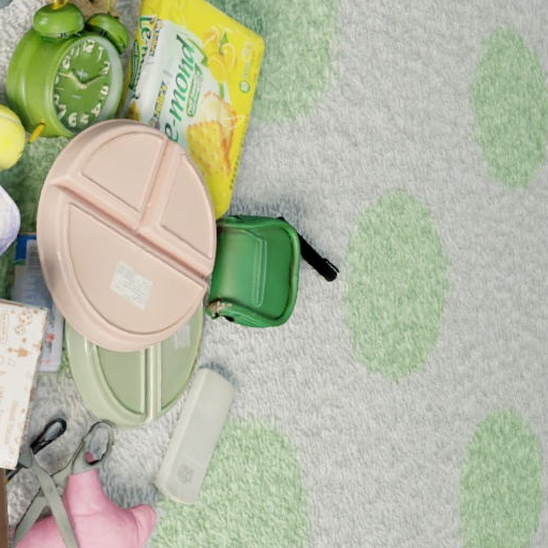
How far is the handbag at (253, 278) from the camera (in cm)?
113.7
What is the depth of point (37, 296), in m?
0.921
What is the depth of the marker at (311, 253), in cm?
124.8
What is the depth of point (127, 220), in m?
0.947
